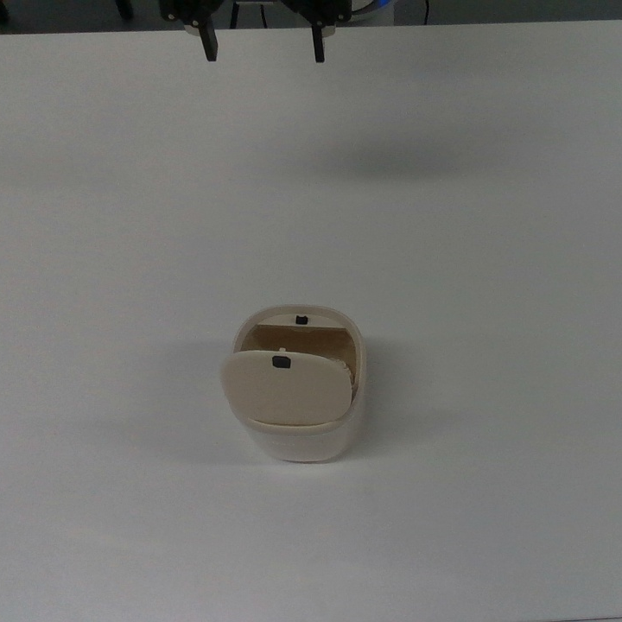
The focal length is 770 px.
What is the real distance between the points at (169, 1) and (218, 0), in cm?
4.1
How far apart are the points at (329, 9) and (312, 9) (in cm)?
1.5
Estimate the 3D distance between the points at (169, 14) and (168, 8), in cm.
0.5
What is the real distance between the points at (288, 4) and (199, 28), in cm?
8.2
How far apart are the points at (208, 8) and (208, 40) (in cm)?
4.1
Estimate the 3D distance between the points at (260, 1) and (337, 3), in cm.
6.1
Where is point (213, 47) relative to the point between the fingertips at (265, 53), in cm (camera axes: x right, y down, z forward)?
-4.3, -0.1, -0.9
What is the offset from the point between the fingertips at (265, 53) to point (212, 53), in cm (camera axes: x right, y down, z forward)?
-4.2, 0.5, -1.4
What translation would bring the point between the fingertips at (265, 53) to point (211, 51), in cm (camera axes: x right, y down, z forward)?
-4.3, 0.4, -1.5
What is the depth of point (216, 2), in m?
0.600
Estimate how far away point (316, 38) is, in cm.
64.0
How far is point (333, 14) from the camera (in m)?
0.618
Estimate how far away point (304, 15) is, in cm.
61.9
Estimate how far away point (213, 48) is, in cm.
65.9
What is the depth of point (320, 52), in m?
0.659
